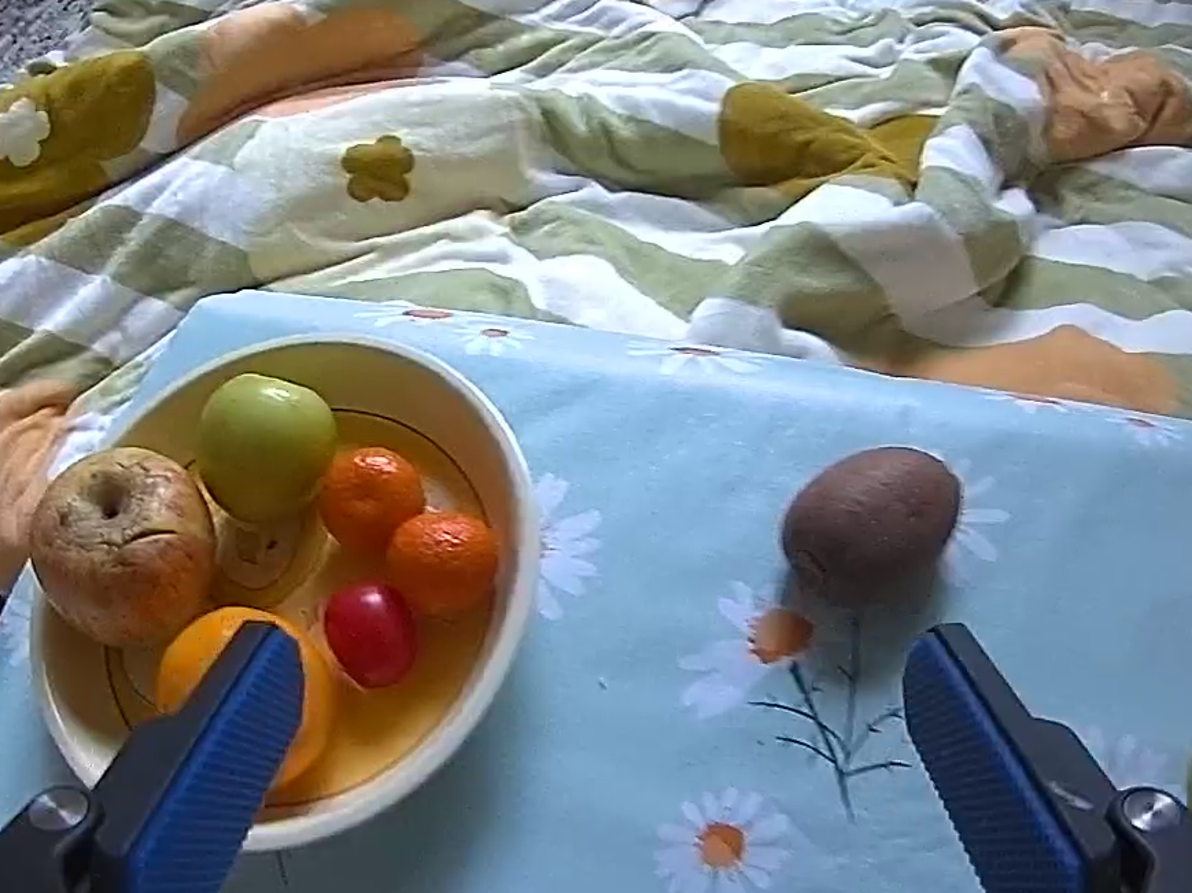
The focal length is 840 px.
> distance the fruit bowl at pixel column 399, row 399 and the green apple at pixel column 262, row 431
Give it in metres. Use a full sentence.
The actual distance between the fruit bowl at pixel column 399, row 399 and the green apple at pixel column 262, row 431 is close to 0.061 m.
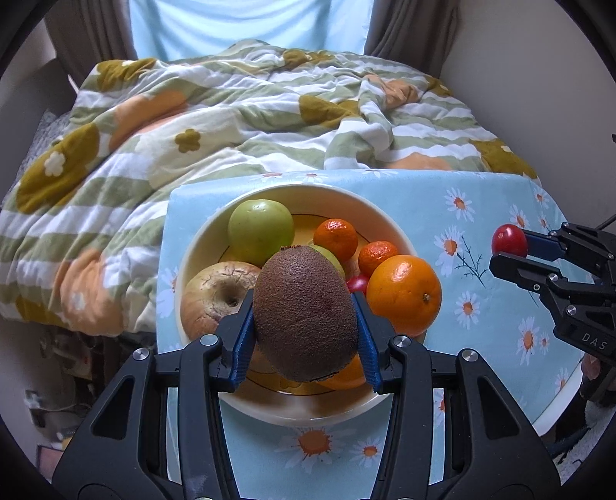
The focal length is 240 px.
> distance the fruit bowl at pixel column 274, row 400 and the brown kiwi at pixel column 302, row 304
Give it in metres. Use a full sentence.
The actual distance between the fruit bowl at pixel column 274, row 400 and the brown kiwi at pixel column 302, row 304 is close to 0.110 m.
